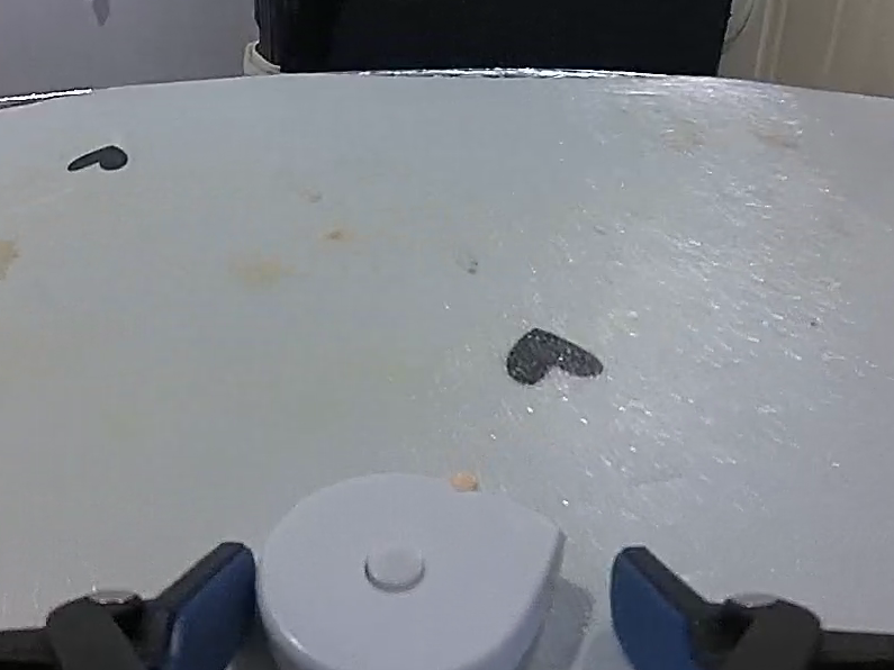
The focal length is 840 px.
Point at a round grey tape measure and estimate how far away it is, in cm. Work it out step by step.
Pixel: (408, 615)
Opposite edges: (257, 569), (538, 636)
Size in the image = √((538 − 257)² + (636 − 569)²) = 289 px
Real size ≈ 5.3 cm
Depth = focal length × real size ÷ size in the image = 840 × 5.3 ÷ 289 = 15.4 cm
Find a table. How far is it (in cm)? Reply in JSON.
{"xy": [650, 272], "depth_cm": 27.6}
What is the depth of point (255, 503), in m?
0.186
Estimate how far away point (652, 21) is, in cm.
59.0
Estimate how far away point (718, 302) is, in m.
0.262
